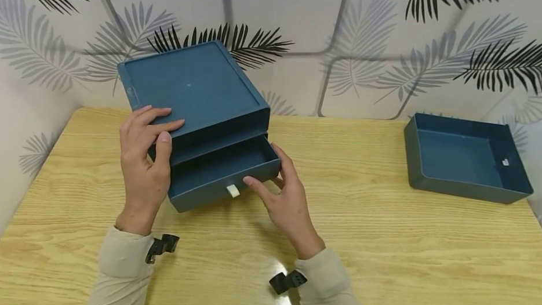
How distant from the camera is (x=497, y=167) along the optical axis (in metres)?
0.653

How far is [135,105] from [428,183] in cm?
56.9

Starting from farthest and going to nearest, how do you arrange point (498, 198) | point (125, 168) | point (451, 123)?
1. point (451, 123)
2. point (498, 198)
3. point (125, 168)

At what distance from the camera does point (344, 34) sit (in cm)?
53.1

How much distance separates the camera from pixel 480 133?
708mm

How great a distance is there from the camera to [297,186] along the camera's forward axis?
474mm

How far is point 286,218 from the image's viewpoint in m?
0.454

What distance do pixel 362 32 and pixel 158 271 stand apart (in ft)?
1.916

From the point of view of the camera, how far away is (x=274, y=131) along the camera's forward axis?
0.704 meters

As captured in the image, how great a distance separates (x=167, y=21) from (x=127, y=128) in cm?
24.1

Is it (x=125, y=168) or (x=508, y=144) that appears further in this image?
(x=508, y=144)

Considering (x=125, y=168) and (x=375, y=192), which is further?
(x=375, y=192)

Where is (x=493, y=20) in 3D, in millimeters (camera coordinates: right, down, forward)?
(370, -243, 490)

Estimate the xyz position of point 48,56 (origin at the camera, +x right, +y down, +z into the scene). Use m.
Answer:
(-0.438, -0.210, 0.573)

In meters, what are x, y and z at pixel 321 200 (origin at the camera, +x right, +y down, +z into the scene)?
(0.099, 0.105, 0.601)

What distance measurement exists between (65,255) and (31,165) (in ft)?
0.735

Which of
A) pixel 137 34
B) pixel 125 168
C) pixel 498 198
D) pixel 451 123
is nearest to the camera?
pixel 125 168

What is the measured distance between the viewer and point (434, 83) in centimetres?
62.7

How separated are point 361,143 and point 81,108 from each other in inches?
26.38

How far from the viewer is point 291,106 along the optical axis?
705 mm

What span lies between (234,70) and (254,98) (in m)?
0.076

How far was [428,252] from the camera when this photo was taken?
21.72 inches
